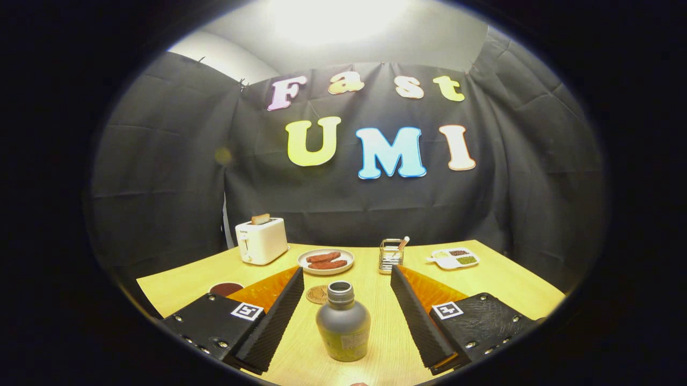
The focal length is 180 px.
(1) please estimate depth for the white toaster at (262, 240)
Solution: About 54.6 cm
(2) Where along the depth axis is the divided white dish at (455, 258), counting from the camera?
Solution: About 46.5 cm
(3) Quick one: depth of the spot at pixel (280, 208)?
Solution: About 92.9 cm
(4) how far the white toaster at (262, 240) from the white plate at (326, 261)
Solution: About 23.7 cm
(5) Distance from camera: which is greater, the dark cup at (226, 288) or the spot at pixel (361, 102)?
Solution: The spot at pixel (361, 102)
(6) The spot at pixel (211, 160) vs the white plate at (326, 261): is the first one farther from the camera? True or false?
Solution: True
(7) Kindly provide the distance between the spot at pixel (327, 149) and the spot at pixel (280, 208).
Solution: About 45.1 cm
